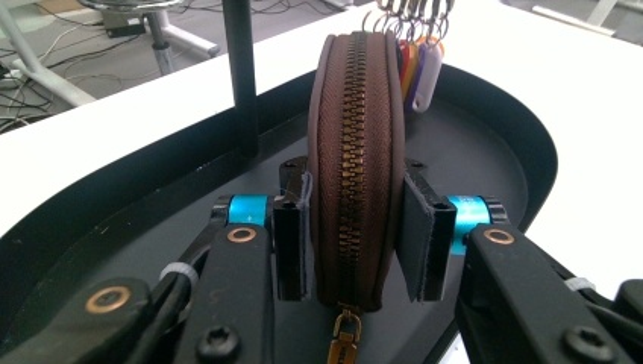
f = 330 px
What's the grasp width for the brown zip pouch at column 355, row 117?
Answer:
26 millimeters
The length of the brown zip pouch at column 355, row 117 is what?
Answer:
90 millimeters
